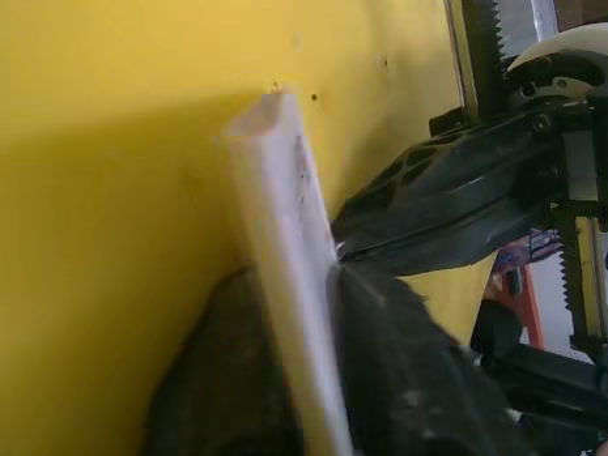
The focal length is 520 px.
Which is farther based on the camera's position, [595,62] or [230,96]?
[595,62]

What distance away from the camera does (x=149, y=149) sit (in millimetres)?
76

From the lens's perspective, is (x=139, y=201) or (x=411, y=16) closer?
(x=139, y=201)

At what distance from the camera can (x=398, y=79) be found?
0.188 metres

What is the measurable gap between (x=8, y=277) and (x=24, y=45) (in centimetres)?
2.9

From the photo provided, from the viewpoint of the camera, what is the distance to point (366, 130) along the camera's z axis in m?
0.155

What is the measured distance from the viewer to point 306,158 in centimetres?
8.9

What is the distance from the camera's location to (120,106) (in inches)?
2.86

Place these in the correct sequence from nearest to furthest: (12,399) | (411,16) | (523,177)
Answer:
(12,399)
(523,177)
(411,16)

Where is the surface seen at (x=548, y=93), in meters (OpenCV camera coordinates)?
(0.070, -0.039, 0.155)

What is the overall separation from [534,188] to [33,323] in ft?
0.403

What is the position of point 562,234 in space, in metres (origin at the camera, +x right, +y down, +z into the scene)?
(0.074, 0.002, 0.155)

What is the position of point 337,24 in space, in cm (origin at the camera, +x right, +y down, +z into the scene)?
(0.9, -5.7, 14.6)

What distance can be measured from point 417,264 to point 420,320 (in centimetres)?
4.8

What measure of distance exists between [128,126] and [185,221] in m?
0.016

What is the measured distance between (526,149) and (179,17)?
92mm

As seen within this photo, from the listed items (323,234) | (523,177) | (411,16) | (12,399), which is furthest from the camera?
(411,16)

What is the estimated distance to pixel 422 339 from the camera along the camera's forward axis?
6.9 cm

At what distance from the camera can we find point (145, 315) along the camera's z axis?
70mm

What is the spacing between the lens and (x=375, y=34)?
17.3 cm

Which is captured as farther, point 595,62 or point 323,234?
point 595,62

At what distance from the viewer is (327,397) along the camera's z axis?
64mm
